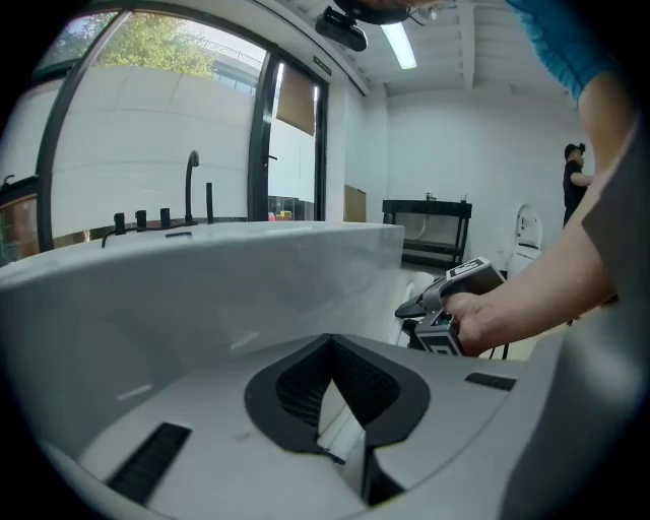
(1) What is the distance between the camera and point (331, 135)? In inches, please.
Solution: 66.5 in
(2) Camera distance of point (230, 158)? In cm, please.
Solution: 101.3 cm
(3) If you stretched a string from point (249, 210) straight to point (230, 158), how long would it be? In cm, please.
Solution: 47.8 cm
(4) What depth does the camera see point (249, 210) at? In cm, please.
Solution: 124.9 cm
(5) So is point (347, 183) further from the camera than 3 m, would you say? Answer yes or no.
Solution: no
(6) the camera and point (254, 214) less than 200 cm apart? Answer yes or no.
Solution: yes
